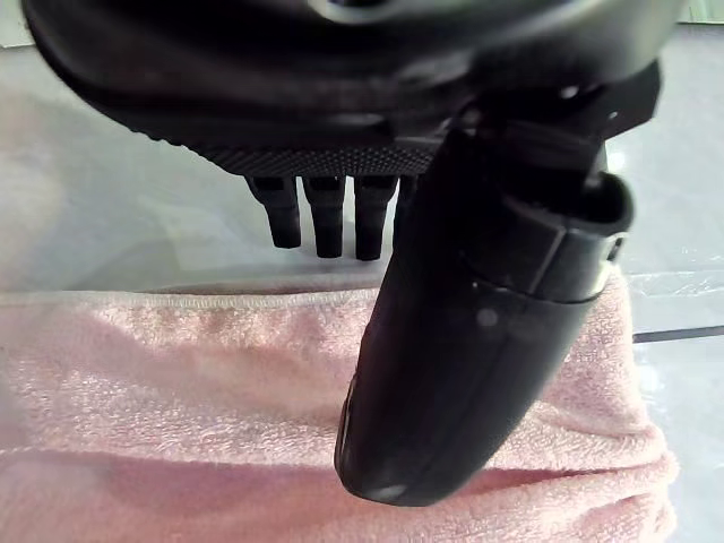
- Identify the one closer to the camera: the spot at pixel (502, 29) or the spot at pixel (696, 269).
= spot at pixel (502, 29)
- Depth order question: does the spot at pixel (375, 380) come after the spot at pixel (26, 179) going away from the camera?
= no
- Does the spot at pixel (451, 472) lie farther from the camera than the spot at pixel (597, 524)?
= no
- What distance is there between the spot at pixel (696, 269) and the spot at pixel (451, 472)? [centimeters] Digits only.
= 22.9
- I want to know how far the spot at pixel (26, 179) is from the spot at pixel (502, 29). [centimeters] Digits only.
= 25.8
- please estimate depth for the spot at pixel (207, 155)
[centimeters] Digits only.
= 7.1
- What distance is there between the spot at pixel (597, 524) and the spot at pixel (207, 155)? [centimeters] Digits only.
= 16.5
